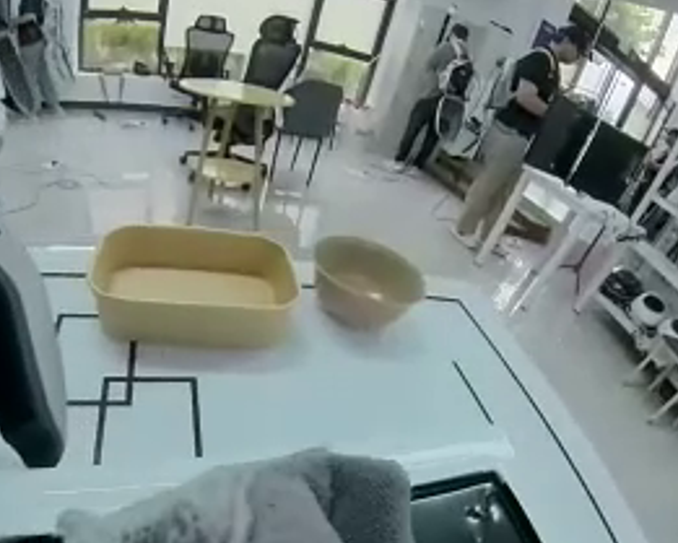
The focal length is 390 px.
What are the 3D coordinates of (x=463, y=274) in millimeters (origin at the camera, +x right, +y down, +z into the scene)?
(892, 2, 2876)

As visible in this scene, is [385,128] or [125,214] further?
[385,128]

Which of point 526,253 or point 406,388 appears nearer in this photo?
point 406,388

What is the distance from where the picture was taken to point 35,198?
205.6 cm

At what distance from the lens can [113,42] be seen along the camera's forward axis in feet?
13.219

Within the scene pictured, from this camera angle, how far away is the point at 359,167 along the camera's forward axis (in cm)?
429.5

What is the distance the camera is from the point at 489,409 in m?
0.350

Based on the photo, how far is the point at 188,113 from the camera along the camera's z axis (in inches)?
167.92

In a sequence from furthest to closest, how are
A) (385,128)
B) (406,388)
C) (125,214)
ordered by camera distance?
(385,128)
(125,214)
(406,388)

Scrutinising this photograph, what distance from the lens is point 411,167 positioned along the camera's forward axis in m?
5.023

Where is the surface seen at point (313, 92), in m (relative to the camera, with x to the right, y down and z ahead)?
(-0.150, -1.285, 2.813)

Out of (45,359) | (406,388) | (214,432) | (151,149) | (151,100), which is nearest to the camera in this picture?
(45,359)

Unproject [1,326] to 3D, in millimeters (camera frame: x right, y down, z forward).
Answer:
(-129, 15, 117)

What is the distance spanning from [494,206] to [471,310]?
2.958m

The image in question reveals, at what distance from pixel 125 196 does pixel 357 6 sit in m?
4.084

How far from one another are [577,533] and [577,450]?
0.096 m

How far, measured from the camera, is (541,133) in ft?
8.363

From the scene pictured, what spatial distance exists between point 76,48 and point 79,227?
3.483 m

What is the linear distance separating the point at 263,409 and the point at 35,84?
4852 mm

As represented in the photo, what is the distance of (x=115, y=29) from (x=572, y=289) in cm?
548.0

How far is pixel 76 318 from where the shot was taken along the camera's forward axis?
282 mm

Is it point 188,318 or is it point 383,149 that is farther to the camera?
point 383,149

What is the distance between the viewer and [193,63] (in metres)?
4.046
